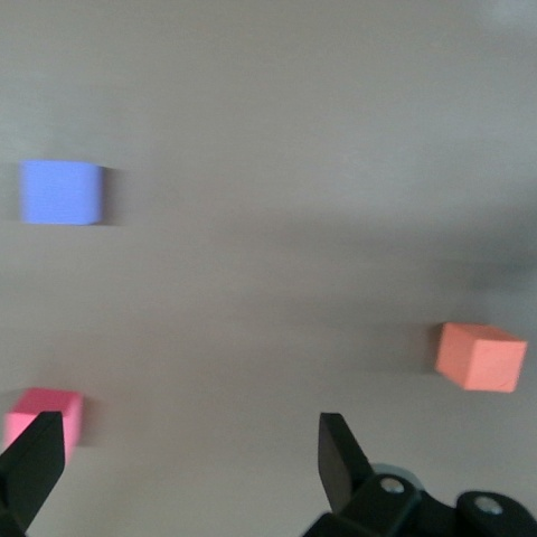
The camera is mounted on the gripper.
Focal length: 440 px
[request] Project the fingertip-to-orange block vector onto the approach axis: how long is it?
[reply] 314 mm
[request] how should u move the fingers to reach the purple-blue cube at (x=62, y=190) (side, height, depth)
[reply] 141 mm left, 119 mm up, 264 mm forward
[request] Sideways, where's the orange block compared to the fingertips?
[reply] 302 mm right
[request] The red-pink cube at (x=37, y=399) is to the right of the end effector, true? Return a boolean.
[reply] false
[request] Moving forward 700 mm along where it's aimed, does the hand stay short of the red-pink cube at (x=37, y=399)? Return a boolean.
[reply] false
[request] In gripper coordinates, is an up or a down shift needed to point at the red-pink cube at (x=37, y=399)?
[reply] down
